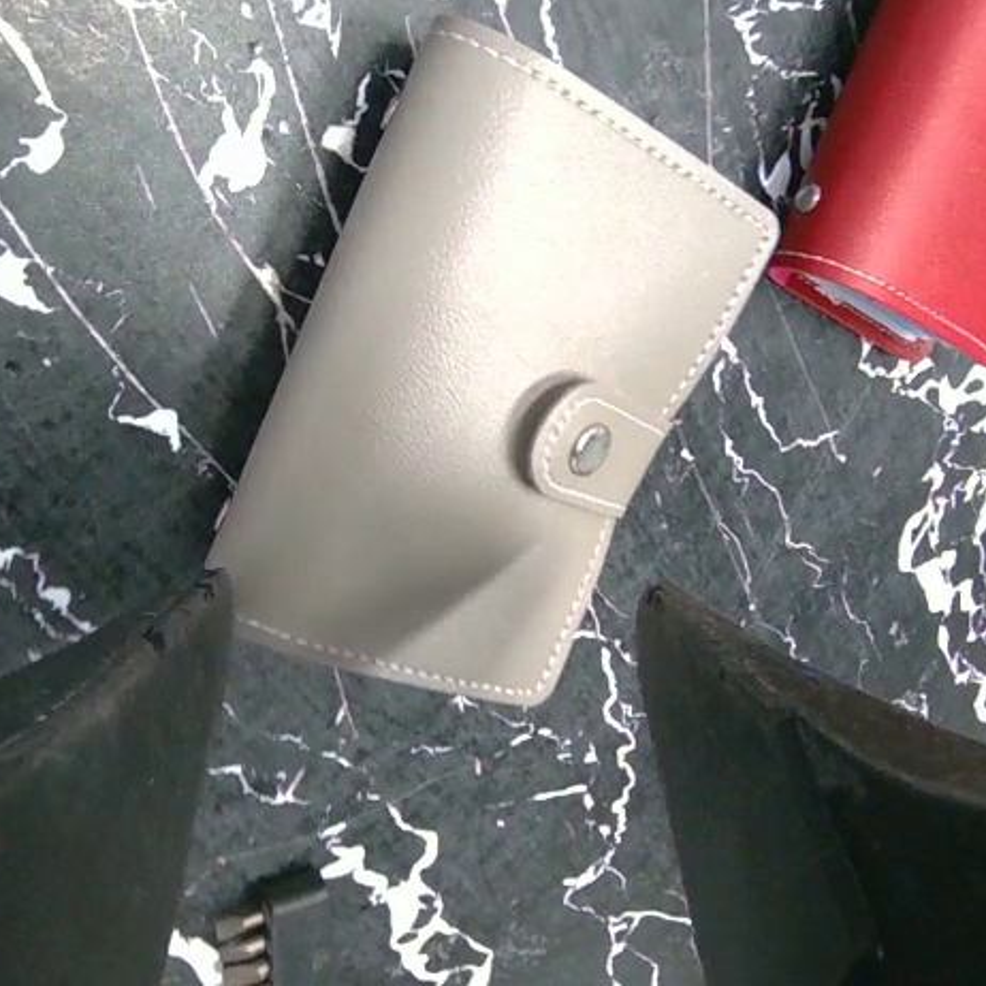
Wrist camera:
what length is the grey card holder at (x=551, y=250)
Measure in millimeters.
Around 102 mm long.
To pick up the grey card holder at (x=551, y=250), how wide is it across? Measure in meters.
It's about 0.067 m across.
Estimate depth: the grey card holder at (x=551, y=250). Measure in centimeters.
I'd say 15.0 cm.
